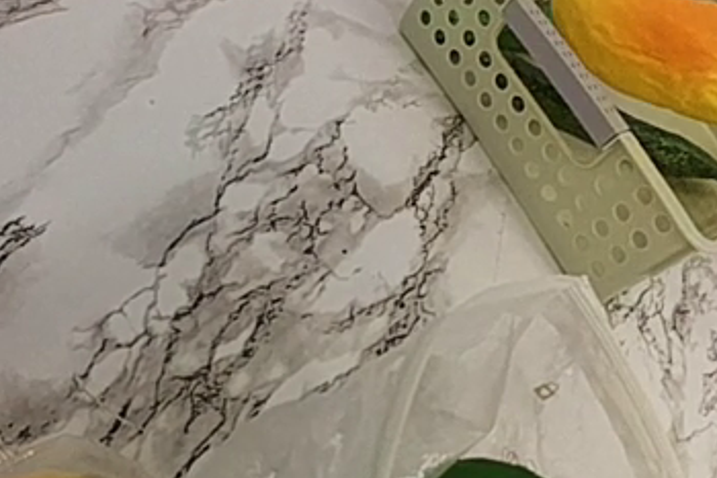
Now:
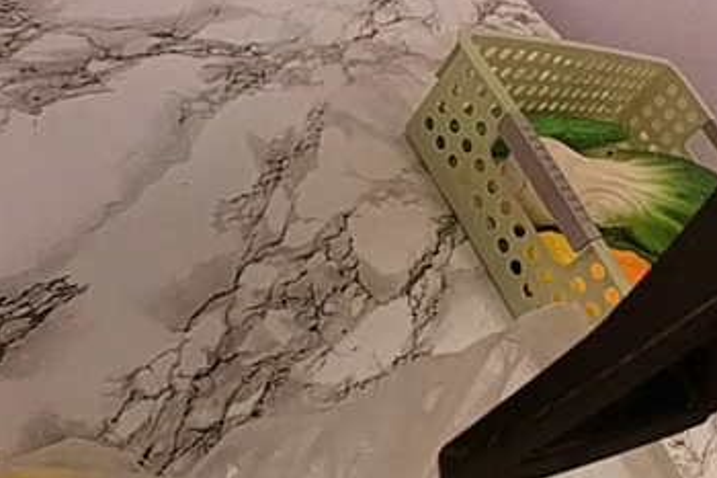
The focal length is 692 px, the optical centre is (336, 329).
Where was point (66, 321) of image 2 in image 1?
[23, 268]
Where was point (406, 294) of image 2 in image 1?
[412, 205]
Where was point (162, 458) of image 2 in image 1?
[142, 414]
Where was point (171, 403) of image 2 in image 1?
[148, 349]
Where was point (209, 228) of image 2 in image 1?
[183, 148]
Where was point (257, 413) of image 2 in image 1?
[248, 352]
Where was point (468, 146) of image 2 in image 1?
[470, 39]
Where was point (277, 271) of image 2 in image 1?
[263, 190]
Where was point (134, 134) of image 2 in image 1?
[92, 53]
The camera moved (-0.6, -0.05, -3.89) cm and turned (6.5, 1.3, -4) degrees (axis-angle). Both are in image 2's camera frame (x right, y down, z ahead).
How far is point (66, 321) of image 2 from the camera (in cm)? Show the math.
In image 1: (23, 268)
Lens distortion: too large to triangulate
Depth by eye ≈ 26.6 cm
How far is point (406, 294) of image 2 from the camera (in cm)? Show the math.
In image 1: (412, 205)
Lens distortion: small
Corrected for the turn = (412, 205) rotated by (-6.5, -1.3, 4) degrees = (401, 290)
Shift in x = 401 - 406 = -5 px, too small to triangulate
Depth by eye ≈ 35.9 cm
